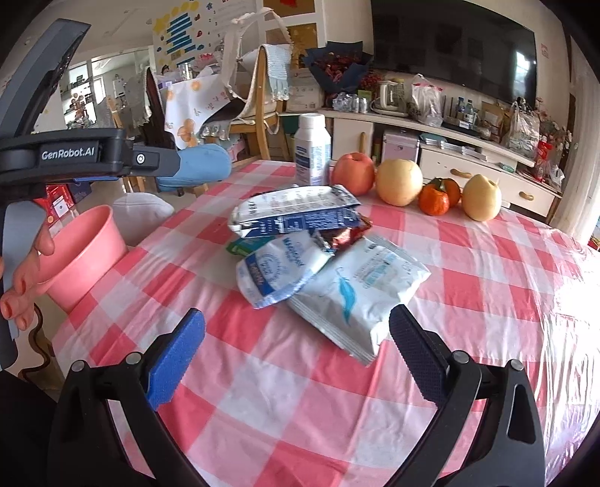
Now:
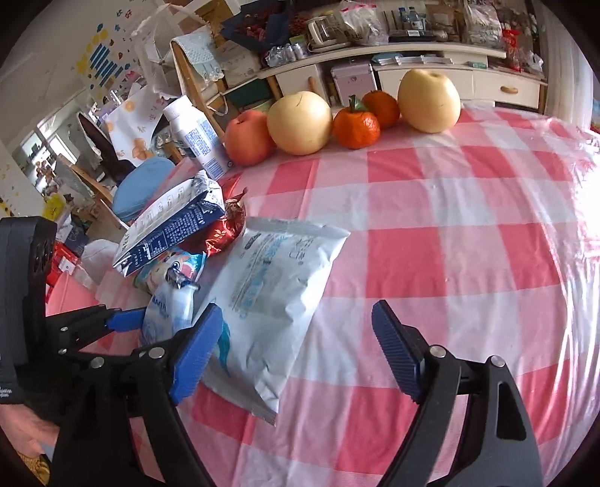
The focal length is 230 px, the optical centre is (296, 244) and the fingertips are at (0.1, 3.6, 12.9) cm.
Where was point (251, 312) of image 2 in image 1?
[372, 286]
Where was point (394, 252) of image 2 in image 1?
[457, 283]
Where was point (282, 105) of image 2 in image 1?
[398, 165]
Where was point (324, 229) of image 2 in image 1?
[418, 262]
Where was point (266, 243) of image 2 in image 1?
[385, 252]
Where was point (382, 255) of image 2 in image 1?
[451, 283]
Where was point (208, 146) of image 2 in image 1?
[322, 165]
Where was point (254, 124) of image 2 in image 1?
[368, 167]
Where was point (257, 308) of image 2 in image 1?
[377, 286]
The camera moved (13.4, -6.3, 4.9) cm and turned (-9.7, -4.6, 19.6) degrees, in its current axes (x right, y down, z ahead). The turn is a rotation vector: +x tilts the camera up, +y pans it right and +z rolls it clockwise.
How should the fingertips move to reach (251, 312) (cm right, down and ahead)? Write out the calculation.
Match in image 1: (372, 286)
Lens distortion: too large to triangulate
Depth ≈ 14.3 cm
Right of the camera ≈ -3.0 cm
Down from the camera ≈ 4.4 cm
Offset = (right, down, depth) − fingertips = (-3.0, 4.4, 14.3) − (0.1, 3.6, 12.9) = (-3.1, 0.8, 1.4) cm
Between the fingers? maybe
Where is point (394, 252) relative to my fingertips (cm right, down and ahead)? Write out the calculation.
Match in image 1: (457, 283)
Lens distortion: too large to triangulate
Depth ≈ 15.3 cm
Right of the camera ≈ 7.0 cm
Down from the camera ≈ 0.6 cm
Offset = (right, down, depth) − fingertips = (7.0, 0.6, 15.3) − (0.1, 3.6, 12.9) = (6.9, -3.0, 2.4) cm
Between the fingers? no
